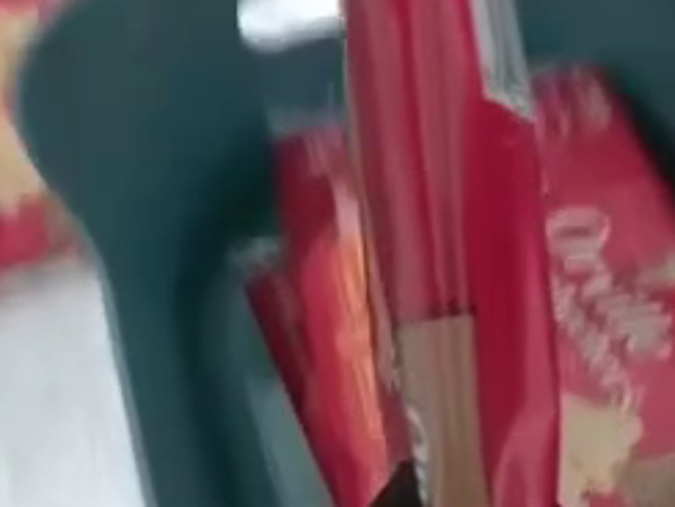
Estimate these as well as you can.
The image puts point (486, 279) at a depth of 2.7 inches.
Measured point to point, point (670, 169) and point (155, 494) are 7.0 inches apart.
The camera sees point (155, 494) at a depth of 8.0 inches.
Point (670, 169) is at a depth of 10.7 inches.
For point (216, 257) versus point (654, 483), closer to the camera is point (654, 483).
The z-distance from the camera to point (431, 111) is 2.7 inches.
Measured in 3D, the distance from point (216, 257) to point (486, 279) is 9.2 inches.
